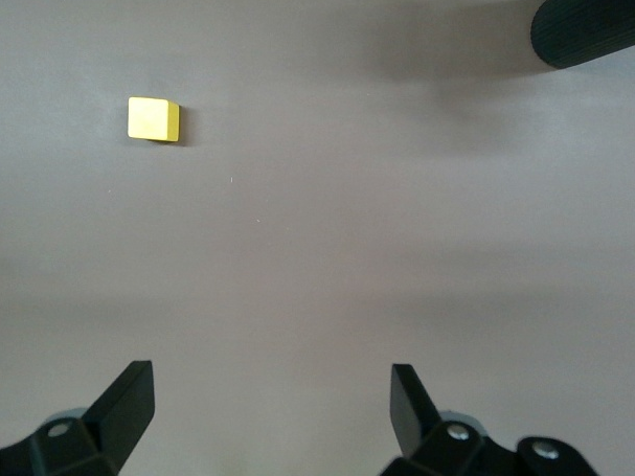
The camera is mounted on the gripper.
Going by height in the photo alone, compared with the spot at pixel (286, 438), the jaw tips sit higher.
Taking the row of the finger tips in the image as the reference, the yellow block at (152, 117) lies above it.
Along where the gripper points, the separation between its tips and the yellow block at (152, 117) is 358 mm.
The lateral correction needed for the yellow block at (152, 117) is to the left.
